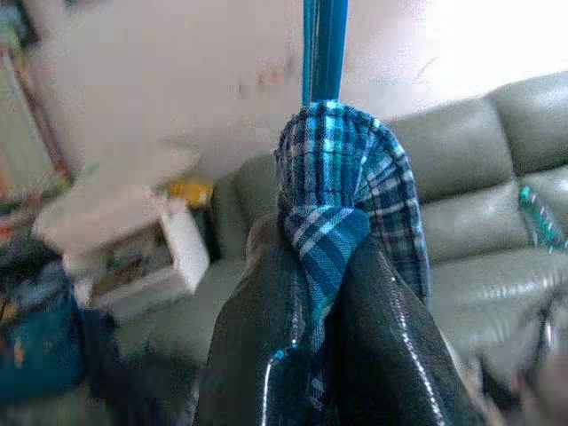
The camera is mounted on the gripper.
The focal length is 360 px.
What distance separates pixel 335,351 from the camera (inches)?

2.5

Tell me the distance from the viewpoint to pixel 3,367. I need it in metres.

1.021

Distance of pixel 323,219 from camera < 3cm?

No

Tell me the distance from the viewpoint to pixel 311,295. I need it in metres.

0.066

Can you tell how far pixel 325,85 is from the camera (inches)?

4.2

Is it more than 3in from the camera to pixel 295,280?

No

